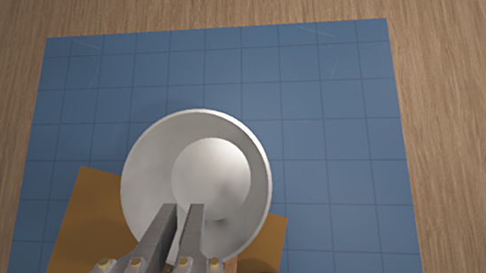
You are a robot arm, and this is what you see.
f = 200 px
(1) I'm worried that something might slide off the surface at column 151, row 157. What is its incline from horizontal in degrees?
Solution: 78°
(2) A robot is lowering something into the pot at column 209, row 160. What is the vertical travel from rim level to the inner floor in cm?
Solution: 7.5 cm
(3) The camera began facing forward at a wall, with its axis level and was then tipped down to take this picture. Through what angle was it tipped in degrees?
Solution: 82°
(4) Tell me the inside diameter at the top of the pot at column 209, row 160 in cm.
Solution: 14.0 cm
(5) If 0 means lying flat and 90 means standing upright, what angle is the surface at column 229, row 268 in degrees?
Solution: 0°
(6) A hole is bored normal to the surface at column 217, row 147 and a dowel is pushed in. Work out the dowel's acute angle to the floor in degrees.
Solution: 90°
